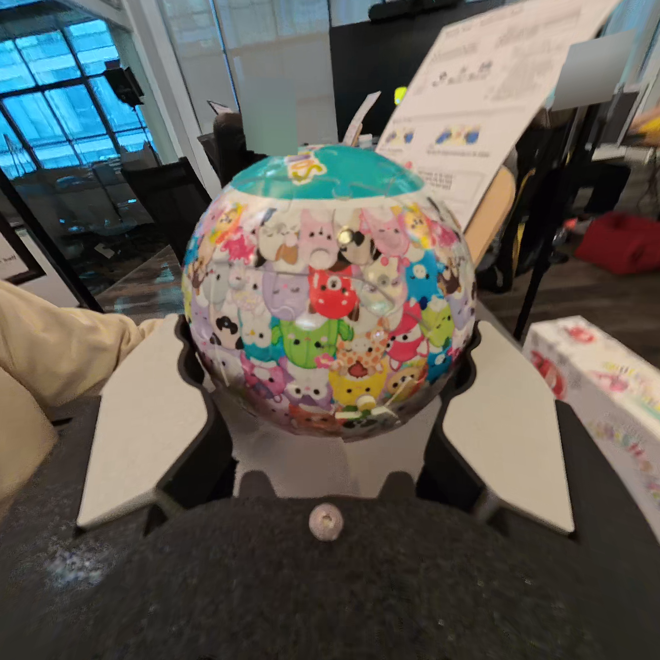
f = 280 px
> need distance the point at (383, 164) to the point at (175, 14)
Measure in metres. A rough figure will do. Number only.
5.9
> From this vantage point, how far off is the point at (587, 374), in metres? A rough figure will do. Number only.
0.2
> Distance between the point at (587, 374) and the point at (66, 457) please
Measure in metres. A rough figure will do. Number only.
0.3
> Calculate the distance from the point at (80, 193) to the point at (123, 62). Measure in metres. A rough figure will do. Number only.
1.9
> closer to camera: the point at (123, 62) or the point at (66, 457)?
point at (66, 457)
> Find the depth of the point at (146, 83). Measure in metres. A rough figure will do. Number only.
3.9
